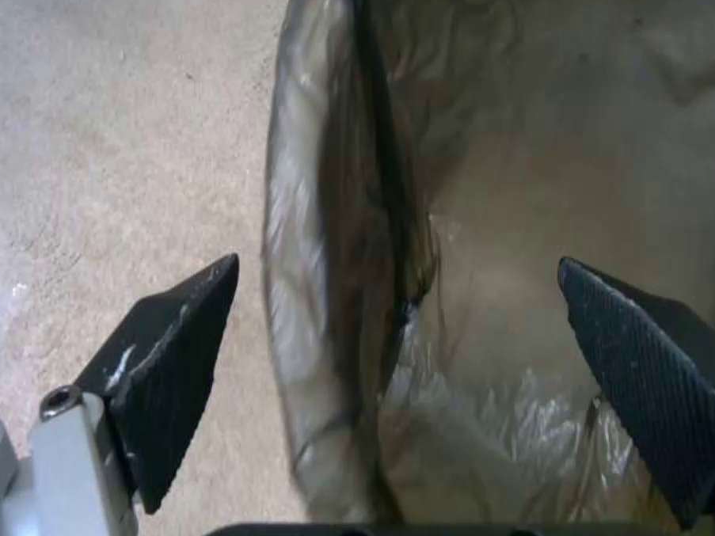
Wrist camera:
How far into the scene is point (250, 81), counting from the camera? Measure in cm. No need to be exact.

36 centimetres

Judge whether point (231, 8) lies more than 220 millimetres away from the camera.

yes

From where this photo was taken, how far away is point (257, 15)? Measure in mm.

383 millimetres

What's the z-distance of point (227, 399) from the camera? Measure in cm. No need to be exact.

27 centimetres

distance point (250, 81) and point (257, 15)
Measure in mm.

63 millimetres

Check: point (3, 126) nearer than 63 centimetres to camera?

yes

